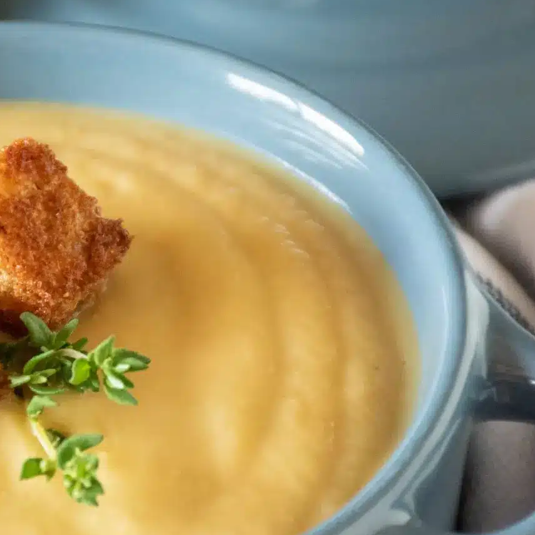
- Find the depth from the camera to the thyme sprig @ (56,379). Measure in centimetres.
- 31.2 cm
